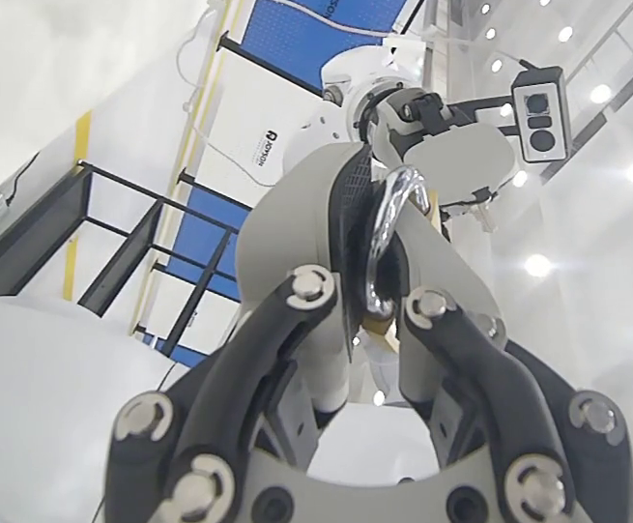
From the viewpoint of this photo, the surface at (600, 207) is 4.43 m away.
Comparing how far the surface at (239, 483) and the surface at (24, 76) are from the camera, the nearer is the surface at (239, 483).
The surface at (600, 207) and the surface at (609, 365) are 1.58 m apart.
In this photo, of the surface at (609, 365) and the surface at (181, 2), the one closer to the camera is the surface at (181, 2).
